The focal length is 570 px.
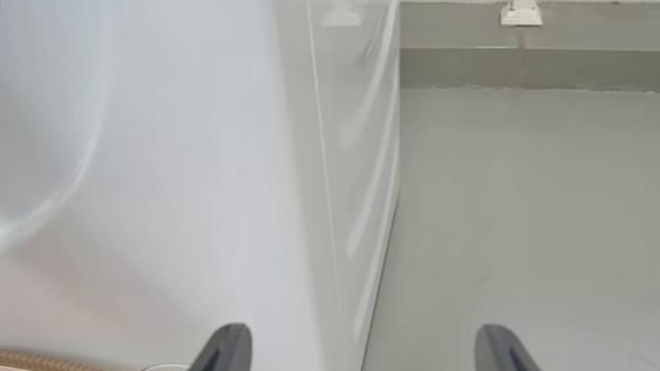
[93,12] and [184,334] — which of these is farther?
[184,334]

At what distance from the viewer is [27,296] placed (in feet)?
1.248

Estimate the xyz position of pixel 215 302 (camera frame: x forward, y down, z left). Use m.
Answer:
(0.341, 0.071, 0.070)

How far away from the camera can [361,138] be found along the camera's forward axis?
43.7 centimetres

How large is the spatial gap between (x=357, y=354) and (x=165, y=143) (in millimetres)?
284

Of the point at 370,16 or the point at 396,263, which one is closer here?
the point at 370,16

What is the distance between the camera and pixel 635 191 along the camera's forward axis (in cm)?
73.5

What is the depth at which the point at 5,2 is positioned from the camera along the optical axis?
272 mm

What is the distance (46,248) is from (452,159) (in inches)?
23.43

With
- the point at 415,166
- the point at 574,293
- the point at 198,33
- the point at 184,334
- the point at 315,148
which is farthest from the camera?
the point at 415,166

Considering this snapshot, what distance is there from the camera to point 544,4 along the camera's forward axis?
3.701ft

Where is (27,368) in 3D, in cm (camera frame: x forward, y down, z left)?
(41.5, 13.6, 22.7)

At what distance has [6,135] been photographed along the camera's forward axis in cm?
32.2

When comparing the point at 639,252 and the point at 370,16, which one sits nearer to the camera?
the point at 370,16

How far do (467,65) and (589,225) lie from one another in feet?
1.374

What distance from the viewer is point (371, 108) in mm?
472

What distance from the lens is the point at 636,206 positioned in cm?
70.5

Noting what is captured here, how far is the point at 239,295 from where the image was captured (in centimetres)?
33.2

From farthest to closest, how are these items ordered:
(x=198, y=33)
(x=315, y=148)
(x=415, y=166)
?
(x=415, y=166)
(x=315, y=148)
(x=198, y=33)

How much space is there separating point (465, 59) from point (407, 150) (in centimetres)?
25.3

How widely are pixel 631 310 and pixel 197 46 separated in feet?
1.698

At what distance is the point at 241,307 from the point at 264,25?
6.84 inches

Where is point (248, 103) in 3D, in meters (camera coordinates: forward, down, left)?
(0.255, -0.036, 0.036)
